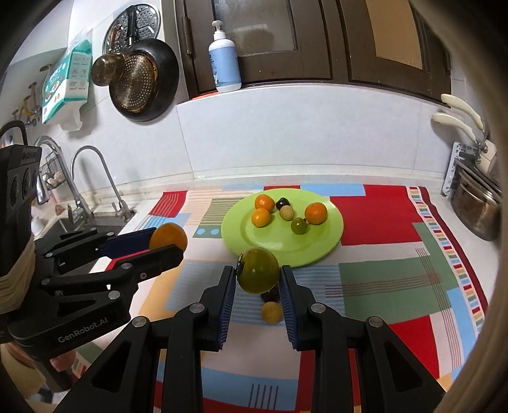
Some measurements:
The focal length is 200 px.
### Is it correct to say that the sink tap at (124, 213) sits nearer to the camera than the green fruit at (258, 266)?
No

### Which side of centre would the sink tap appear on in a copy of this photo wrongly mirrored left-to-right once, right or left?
Right

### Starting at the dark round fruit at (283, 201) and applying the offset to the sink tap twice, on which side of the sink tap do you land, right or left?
Left

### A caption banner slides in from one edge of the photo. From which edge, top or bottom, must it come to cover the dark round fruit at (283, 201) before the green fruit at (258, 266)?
Top

